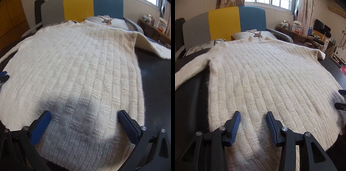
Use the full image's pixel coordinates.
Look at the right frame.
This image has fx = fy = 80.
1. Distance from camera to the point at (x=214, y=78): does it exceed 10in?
No
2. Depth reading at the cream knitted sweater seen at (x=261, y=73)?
~7.2in
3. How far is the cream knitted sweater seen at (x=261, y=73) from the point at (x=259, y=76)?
~0.4in
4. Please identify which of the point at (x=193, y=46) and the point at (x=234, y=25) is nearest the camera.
The point at (x=193, y=46)
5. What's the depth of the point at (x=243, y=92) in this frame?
~5.4in
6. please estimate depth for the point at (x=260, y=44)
~13.1in
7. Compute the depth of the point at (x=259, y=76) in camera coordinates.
~6.9in
